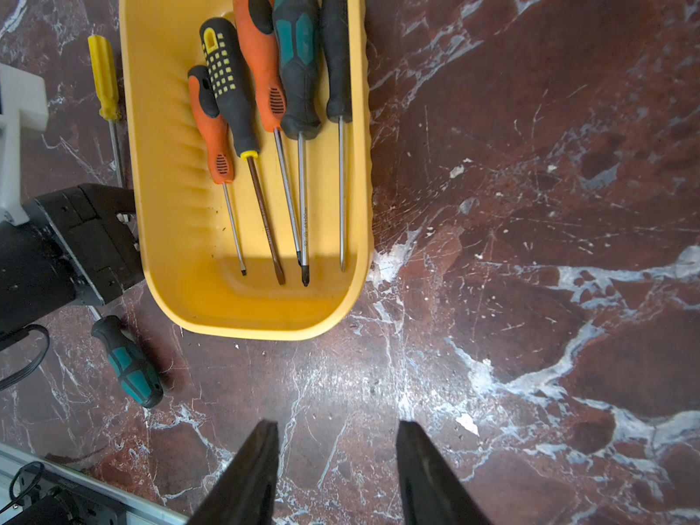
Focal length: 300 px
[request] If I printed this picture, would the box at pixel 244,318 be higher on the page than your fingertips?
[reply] Yep.
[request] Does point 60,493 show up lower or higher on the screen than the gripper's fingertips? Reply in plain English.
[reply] In the picture, point 60,493 appears lower than the gripper's fingertips.
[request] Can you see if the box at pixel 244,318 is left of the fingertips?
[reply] yep
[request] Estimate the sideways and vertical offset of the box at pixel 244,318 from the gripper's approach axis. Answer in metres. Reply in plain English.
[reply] To line the gripper up with the box at pixel 244,318 in its own frame, it should move 0.063 m left and 0.032 m down.
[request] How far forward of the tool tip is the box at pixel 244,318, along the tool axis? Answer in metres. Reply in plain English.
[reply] The approach-axis offset between the TCP and the box at pixel 244,318 is 0.101 m.
